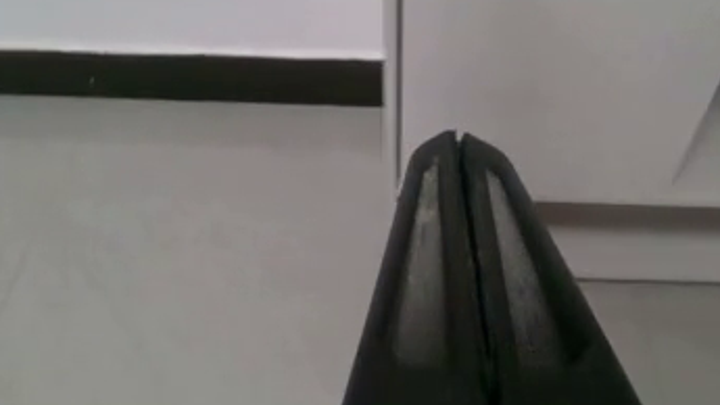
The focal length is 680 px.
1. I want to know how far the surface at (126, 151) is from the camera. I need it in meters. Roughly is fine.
0.78 meters
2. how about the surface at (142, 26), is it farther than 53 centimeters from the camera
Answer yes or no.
yes
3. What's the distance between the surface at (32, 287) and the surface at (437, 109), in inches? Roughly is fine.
18 inches
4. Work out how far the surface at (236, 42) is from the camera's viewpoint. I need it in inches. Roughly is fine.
30 inches
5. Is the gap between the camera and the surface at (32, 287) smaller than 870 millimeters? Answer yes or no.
yes
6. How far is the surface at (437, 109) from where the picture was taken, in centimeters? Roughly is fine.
49 centimeters
